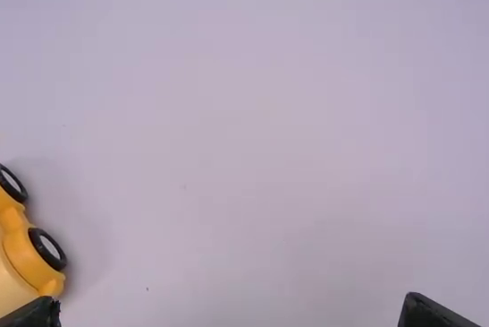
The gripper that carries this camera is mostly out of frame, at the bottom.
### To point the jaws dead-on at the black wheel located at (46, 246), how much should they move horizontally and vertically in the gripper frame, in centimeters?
9.7cm to the left, 3.6cm down

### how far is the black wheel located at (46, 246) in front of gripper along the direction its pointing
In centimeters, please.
8.1cm

